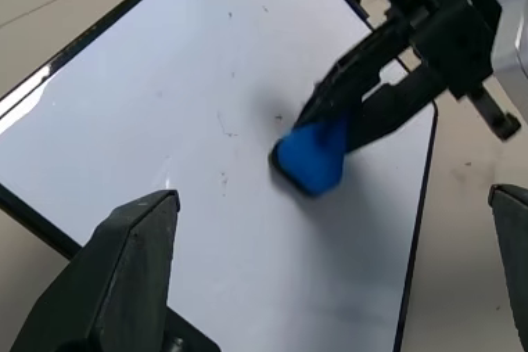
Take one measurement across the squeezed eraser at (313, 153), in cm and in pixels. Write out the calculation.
True size ≈ 1.4 cm
Edges: (305, 125), (324, 193)
Size in the image = √((324 − 305)² + (193 − 125)²) = 71 px
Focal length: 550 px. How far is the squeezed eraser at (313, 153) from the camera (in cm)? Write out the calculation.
Distance from the camera = focal length × true size / size in the image = 550 × 1.4 / 71 = 10.8 cm
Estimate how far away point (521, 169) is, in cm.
16.1
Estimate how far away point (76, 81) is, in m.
0.082
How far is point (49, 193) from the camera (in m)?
0.072
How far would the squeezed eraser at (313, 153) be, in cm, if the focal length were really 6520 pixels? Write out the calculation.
Distance from the camera = focal length × true size / size in the image = 6520 × 1.4 / 71 = 128.6 cm
